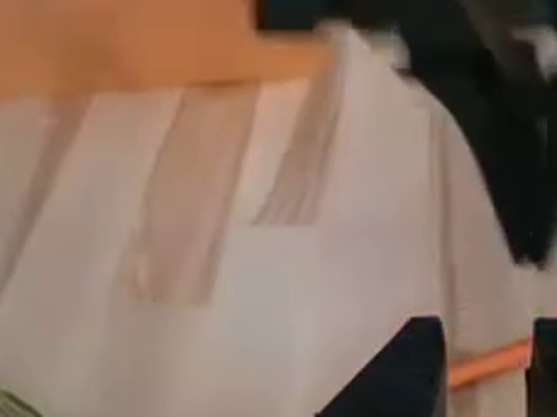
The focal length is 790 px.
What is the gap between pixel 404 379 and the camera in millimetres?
84

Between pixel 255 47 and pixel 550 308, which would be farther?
pixel 255 47

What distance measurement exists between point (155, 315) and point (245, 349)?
42mm

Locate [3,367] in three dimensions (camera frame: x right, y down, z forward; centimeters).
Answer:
(-10.4, 6.2, 33.0)

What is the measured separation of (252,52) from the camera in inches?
16.91

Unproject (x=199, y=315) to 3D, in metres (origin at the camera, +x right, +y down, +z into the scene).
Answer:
(-0.031, 0.044, 0.337)

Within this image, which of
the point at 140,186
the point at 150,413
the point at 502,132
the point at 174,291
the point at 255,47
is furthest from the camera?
the point at 255,47

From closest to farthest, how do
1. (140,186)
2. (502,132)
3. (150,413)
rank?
(502,132) → (150,413) → (140,186)

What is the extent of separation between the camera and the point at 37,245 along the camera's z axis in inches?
14.72

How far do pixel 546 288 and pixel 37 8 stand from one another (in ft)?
0.897

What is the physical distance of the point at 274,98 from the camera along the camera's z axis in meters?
0.436

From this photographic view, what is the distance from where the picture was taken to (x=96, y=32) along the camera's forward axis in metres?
0.420

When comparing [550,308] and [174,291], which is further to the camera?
[174,291]

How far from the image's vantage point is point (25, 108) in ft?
1.454

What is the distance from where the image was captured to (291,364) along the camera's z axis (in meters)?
0.316

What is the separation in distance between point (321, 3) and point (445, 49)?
1.76 inches

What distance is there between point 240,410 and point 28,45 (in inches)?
8.88

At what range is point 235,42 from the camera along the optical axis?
42.5 centimetres

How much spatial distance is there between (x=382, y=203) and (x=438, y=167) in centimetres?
3.7

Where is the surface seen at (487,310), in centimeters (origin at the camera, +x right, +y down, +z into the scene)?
(8.8, 4.3, 32.4)

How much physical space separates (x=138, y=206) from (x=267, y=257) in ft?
0.229

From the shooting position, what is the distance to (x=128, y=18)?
1.356ft
